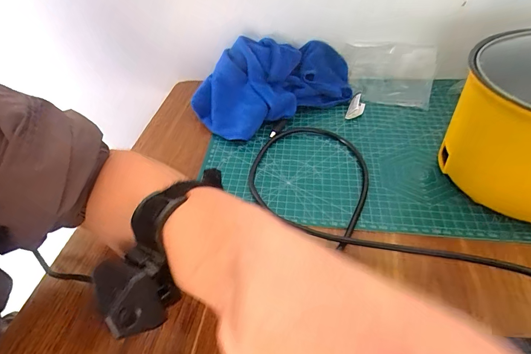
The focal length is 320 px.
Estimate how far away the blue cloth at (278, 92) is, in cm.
46.4
